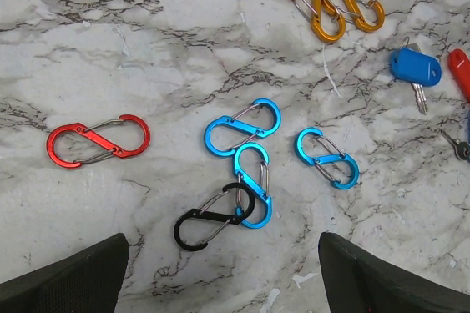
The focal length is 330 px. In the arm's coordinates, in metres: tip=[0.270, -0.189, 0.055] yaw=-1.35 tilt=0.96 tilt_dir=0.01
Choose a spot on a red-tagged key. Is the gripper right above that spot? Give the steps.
Red-tagged key: at (465, 74)
Spot straight below the gripper: (204, 235)
Gap right in the image ≈ 0.201 m
Gap up in the image ≈ 0.121 m
Image right, in the arm's axes = (cos(yaw), sin(yaw)) = (cos(-1.35), sin(-1.35)) = (0.219, -0.976)
Image up, in the arm's axes = (-sin(yaw), cos(yaw)) = (0.976, 0.219)
Move = gap right · image right + gap up · image up = 0.201 · (0.219, -0.976) + 0.121 · (0.976, 0.219) = (0.162, -0.170) m
Target = tip + move = (0.270, -0.189) + (0.162, -0.170) = (0.432, -0.359) m
Length of the move = √(0.162² + (-0.170)²) = 0.235 m
Lined up (within 0.02 m)? 0.235 ≥ 0.02, so no
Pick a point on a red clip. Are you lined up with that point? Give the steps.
Red clip: at (114, 149)
Spot straight below the gripper: (204, 235)
Gap right in the image ≈ -0.050 m
Gap up in the image ≈ 0.046 m
Image right, in the arm's axes = (cos(yaw), sin(yaw)) = (cos(-1.35), sin(-1.35)) = (0.219, -0.976)
Image up, in the arm's axes = (-sin(yaw), cos(yaw)) = (0.976, 0.219)
Move = gap right · image right + gap up · image up = -0.050 · (0.219, -0.976) + 0.046 · (0.976, 0.219) = (0.034, 0.059) m
Target = tip + move = (0.270, -0.189) + (0.034, 0.059) = (0.304, -0.130) m
Length of the move = √(0.034² + 0.059²) = 0.068 m
Lined up (within 0.02 m)? 0.068 ≥ 0.02, so no
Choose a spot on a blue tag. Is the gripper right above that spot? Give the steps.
Blue tag: at (411, 66)
Spot straight below the gripper: (204, 235)
Gap right in the image ≈ 0.149 m
Gap up in the image ≈ 0.119 m
Image right, in the arm's axes = (cos(yaw), sin(yaw)) = (cos(-1.35), sin(-1.35)) = (0.219, -0.976)
Image up, in the arm's axes = (-sin(yaw), cos(yaw)) = (0.976, 0.219)
Move = gap right · image right + gap up · image up = 0.149 · (0.219, -0.976) + 0.119 · (0.976, 0.219) = (0.149, -0.119) m
Target = tip + move = (0.270, -0.189) + (0.149, -0.119) = (0.419, -0.308) m
Length of the move = √(0.149² + (-0.119)²) = 0.191 m
Lined up (within 0.02 m)? 0.191 ≥ 0.02, so no
